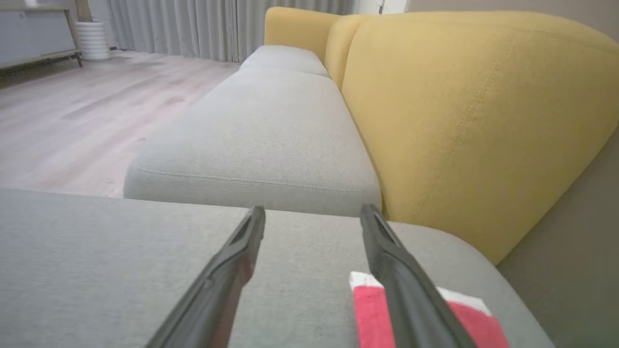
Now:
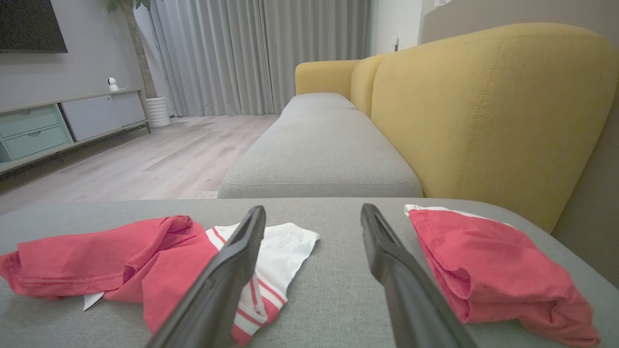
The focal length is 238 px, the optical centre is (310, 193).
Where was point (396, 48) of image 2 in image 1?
[381, 10]
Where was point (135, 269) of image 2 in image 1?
out of view
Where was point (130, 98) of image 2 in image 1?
[53, 19]
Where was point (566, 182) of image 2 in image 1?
[536, 214]
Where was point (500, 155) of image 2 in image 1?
[477, 178]
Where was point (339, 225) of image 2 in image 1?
[257, 282]
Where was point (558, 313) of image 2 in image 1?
out of view
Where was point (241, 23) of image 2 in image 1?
out of view
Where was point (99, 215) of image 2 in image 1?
out of view
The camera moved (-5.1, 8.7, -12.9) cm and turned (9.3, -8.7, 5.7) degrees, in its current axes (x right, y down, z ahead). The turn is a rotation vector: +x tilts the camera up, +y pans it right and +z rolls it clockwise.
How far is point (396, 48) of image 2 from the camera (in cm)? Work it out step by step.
Match in image 1: (381, 10)
Lens distortion: small
Without the rotation = (381, 10) rotated by (-9.3, 8.7, -5.7) degrees = (396, 51)
Parallax in y = 51 - 48 = 3 px, too small to triangulate
Estimated depth ≈ 200.2 cm
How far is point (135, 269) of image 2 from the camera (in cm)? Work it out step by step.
Match in image 1: out of view, so can't triangulate
Estimated depth ≈ 22.9 cm
